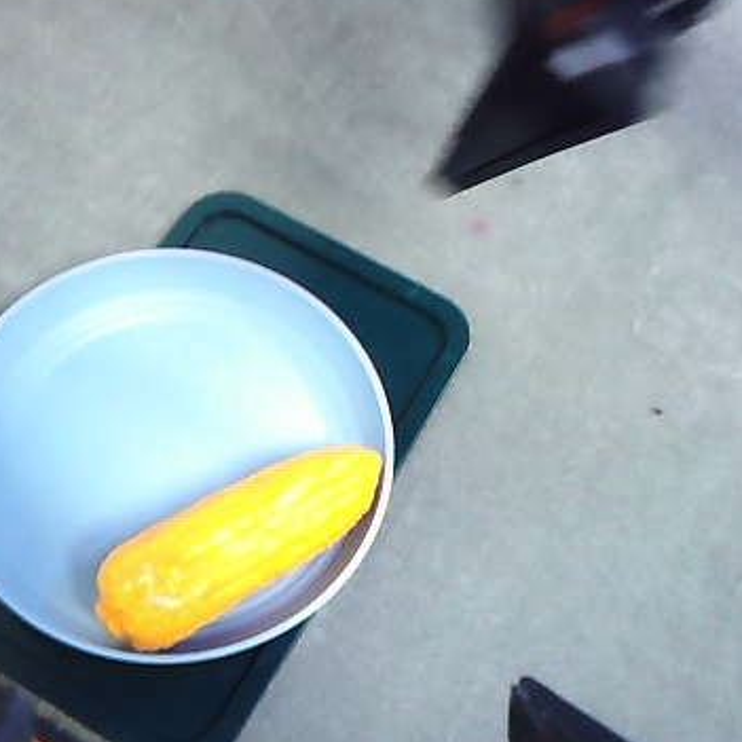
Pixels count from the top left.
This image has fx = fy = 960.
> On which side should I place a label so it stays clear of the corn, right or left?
Right
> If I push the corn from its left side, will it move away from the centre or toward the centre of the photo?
Toward the centre
